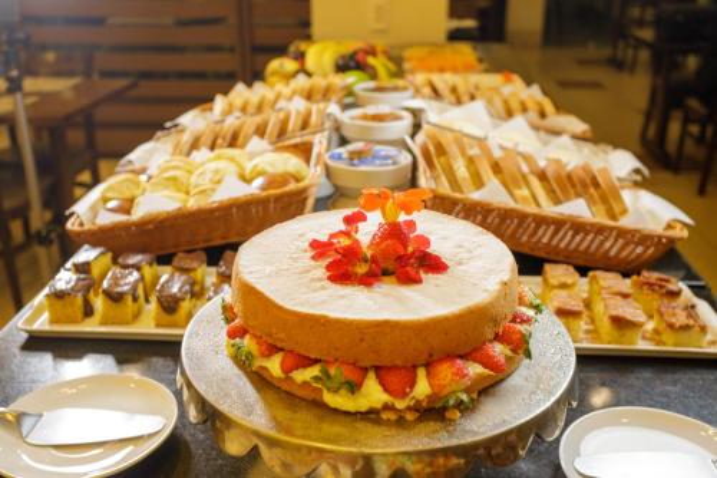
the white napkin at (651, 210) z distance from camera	139 centimeters
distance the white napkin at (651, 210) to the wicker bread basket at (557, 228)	15 centimeters
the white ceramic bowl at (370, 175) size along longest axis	11 centimeters
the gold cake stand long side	31 centimeters
